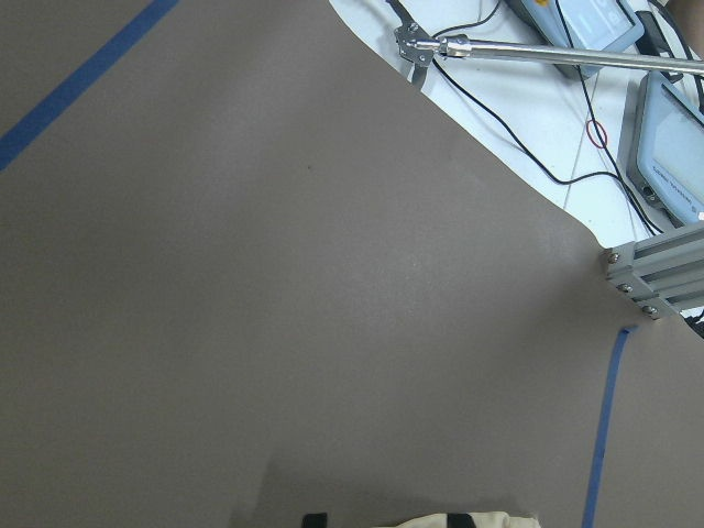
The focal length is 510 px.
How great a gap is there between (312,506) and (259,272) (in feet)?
0.400

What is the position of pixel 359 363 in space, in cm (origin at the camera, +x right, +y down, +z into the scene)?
(0.4, 5.5, 28.9)

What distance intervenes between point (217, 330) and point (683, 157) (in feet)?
2.426

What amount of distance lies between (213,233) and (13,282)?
0.092 meters

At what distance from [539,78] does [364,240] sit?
46.7cm

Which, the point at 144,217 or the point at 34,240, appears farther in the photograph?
the point at 144,217

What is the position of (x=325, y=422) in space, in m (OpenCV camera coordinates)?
(-0.014, 0.082, 0.269)

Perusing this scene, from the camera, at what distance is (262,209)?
287mm

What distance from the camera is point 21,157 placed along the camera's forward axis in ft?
0.767

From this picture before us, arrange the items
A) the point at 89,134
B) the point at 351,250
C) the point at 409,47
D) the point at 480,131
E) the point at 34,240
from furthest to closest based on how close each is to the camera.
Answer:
the point at 480,131 → the point at 409,47 → the point at 351,250 → the point at 89,134 → the point at 34,240

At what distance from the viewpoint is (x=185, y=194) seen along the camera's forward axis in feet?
0.878

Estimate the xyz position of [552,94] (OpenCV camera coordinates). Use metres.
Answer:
(0.258, -0.223, 0.658)

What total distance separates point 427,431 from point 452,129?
0.219 m

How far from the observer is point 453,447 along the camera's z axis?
0.304 metres

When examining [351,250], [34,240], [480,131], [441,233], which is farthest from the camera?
[480,131]

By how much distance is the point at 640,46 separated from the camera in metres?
0.811

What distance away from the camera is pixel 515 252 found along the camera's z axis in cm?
37.8

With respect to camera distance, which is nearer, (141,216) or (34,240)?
(34,240)

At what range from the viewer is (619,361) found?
40.2 centimetres

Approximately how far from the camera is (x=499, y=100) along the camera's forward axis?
59.9cm

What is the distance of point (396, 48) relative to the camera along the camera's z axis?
52.7 centimetres

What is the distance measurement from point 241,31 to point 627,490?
16.04 inches

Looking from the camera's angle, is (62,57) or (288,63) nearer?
(62,57)
